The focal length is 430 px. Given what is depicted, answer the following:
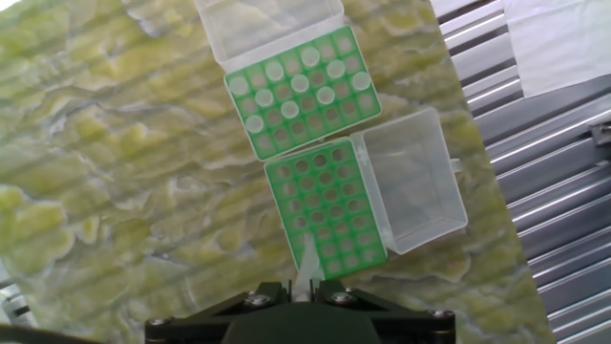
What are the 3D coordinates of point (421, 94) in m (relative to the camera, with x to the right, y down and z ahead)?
(0.137, -0.089, 0.523)

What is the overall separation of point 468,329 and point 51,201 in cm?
54.6

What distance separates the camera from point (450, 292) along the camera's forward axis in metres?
0.55

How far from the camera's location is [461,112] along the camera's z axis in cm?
52.6

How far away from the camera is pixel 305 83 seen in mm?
375

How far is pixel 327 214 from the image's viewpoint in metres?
0.40

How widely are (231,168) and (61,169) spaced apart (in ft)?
0.67

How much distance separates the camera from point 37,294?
54.1 centimetres

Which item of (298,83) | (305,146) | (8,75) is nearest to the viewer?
(298,83)

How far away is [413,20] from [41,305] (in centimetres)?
57.7

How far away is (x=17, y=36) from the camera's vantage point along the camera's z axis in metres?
0.51

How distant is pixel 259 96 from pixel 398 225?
261 millimetres

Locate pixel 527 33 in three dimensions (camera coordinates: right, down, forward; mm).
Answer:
(262, -160, 519)

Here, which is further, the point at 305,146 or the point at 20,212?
the point at 20,212

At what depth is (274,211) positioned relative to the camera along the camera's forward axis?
53.5 centimetres

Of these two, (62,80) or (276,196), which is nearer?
(276,196)

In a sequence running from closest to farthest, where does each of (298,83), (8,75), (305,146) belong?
(298,83)
(305,146)
(8,75)

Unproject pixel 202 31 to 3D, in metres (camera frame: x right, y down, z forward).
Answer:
(-0.124, -0.161, 0.509)

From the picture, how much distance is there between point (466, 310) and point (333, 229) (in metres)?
0.27

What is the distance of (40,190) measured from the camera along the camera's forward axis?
52.6 cm

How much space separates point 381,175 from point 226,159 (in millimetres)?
191

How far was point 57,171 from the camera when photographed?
0.52 m

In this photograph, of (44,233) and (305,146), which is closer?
(305,146)
